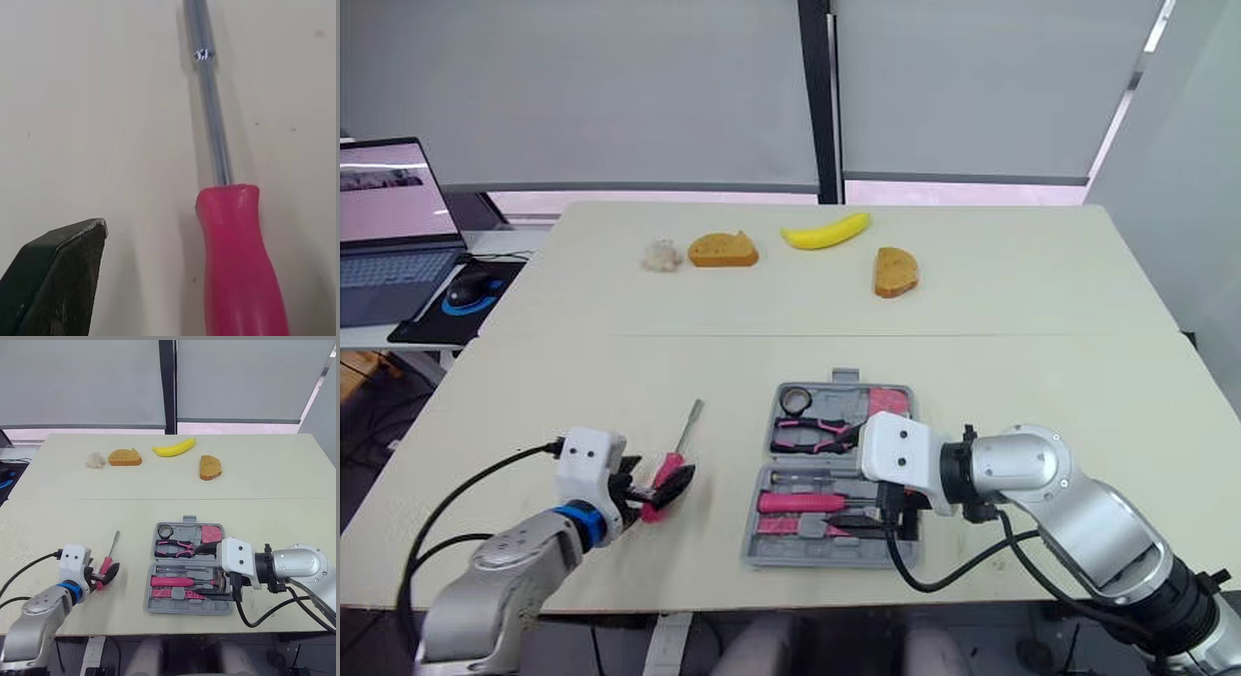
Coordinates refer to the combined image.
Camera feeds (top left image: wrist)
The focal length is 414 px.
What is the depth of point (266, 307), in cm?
9.9
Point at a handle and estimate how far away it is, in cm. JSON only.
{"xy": [243, 296], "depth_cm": 9.9}
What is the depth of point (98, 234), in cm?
10.1
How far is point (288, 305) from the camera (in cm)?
12.0
